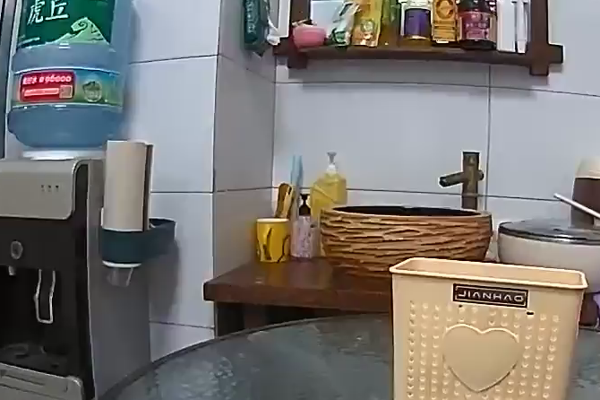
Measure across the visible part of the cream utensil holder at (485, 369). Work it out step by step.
True size ≈ 13.1 cm
Edge pixels: (394, 362), (571, 378)
Size in the image = sqrt((571 - 394)^2 + (378 - 362)^2) = 178 px
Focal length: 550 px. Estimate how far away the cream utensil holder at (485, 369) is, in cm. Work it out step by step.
Distance = focal length * true size / size in the image = 550 * 13.1 / 178 = 40.5 cm
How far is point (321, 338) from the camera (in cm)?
75.6
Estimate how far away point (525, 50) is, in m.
1.300
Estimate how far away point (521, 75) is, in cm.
137.2
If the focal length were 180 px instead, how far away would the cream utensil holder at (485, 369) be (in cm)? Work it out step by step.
Distance = focal length * true size / size in the image = 180 * 13.1 / 178 = 13.2 cm
